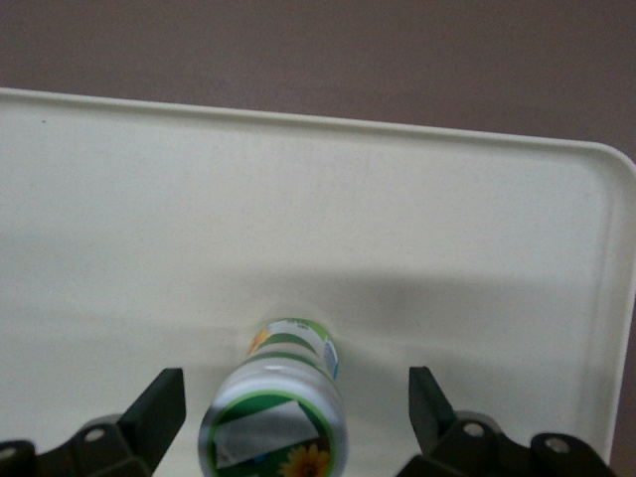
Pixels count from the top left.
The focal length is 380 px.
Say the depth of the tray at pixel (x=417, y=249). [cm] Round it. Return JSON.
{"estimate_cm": 22}
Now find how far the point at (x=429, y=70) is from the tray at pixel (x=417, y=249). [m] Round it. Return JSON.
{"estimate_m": 0.10}
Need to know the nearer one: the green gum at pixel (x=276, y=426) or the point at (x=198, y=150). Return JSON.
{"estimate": "green gum at pixel (x=276, y=426)"}
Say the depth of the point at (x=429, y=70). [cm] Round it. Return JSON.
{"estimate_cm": 21}
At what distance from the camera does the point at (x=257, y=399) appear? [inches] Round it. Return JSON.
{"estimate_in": 5}
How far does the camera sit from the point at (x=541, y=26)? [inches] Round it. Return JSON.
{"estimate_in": 8}
